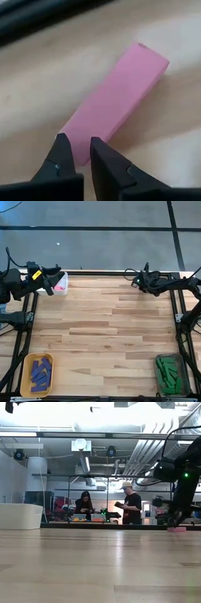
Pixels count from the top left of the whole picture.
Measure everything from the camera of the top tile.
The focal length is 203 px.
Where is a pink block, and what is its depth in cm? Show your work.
Position in the image: (114, 102)
Edges: (96, 90), (127, 117)
Span in the image = √((127 - 96)² + (117 - 90)²) = 41 px
True span ≈ 2.2 cm
Distance from the camera = focal length · true span / span in the image = 203 · 2.2 / 41 = 10.9 cm
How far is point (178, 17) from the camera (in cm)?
11.5
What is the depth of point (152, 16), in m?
0.12
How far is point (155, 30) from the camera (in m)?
0.12
